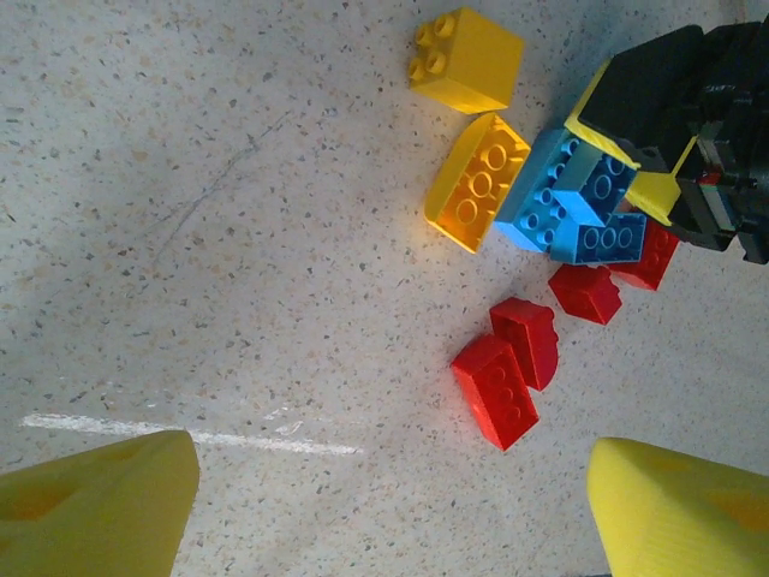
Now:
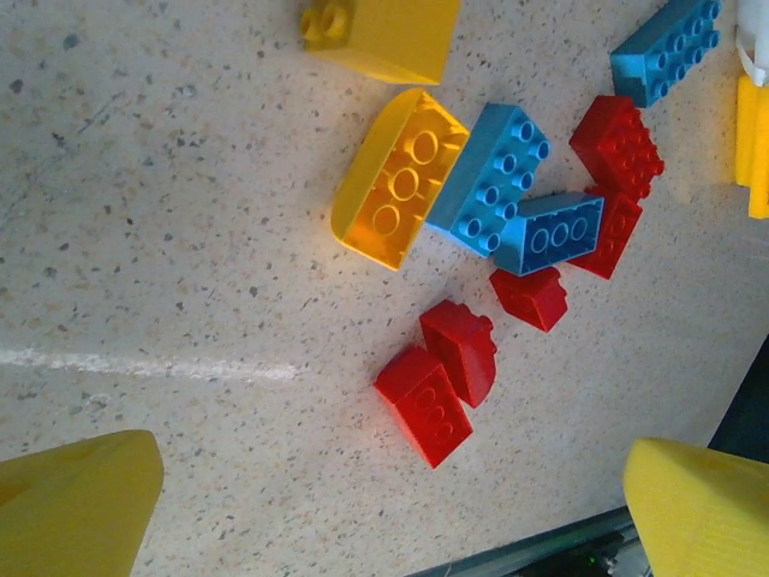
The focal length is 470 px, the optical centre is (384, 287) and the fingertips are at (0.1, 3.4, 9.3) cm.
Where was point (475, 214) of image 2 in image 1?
[533, 210]
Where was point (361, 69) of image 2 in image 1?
[448, 102]
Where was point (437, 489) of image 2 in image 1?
[505, 491]
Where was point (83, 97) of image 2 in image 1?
[268, 112]
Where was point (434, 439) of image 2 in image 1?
[504, 420]
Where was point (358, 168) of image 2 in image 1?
[444, 175]
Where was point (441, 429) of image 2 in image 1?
[510, 412]
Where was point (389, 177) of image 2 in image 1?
[470, 178]
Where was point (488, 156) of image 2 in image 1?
[544, 164]
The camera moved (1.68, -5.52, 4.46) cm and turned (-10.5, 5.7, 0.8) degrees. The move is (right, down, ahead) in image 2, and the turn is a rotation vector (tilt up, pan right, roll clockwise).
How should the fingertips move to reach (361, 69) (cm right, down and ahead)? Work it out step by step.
Match in image 1: (448, 102)
Lens distortion: small
Without the rotation = (448, 102) rotated by (10.5, -5.7, -0.8) degrees = (401, -5)
Parallax in y = -5 - 69 = -74 px
Pixels from centre = -5 - 287 = -292 px
Depth = (focal length * move down - pixels from centre * move ahead) / parallax = (470 * (-5.52) - (-292) * 4.46) / (-74) = (-2594.4 - (-1302.32)) / (-74) = -1292.08 / (-74) = 17.5 cm
Right of the camera = (x - centre x) * depth / focal length = (361 - 384) * 17.5 / 470 = -0.9 cm
Down from the camera = (y - centre y) * depth / focal length = (69 - 287) * 17.5 / 470 = -8.1 cm
Offset = (right, down, depth) - fingertips = (-0.9, -8.1, 17.5) - (0.1, 3.4, 9.3) = (-1.0, -11.5, 8.2) cm
If I closed now, would that point be between the fingertips? no
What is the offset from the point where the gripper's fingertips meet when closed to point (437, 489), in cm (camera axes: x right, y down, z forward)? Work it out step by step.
Match in image 1: (505, 491)
Lens distortion: small
Without the rotation = (505, 491) rotated by (10.5, -5.7, -0.8) degrees = (453, 391)
Parallax in y = 391 - 489 = -98 px
Pixels from centre = 391 - 287 = 104 px
Depth = (focal length * move down - pixels from centre * move ahead) / parallax = (470 * (-5.52) - 104 * 4.46) / (-98) = (-2594.4 - 463.84) / (-98) = -3058.24 / (-98) = 31.2 cm
Right of the camera ≈ 3.6 cm
Down from the camera ≈ 13.5 cm
Offset = (right, down, depth) - fingertips = (3.6, 13.5, 31.2) - (0.1, 3.4, 9.3) = (3.5, 10.1, 21.9) cm
If I closed now, would that point be between the fingertips? no
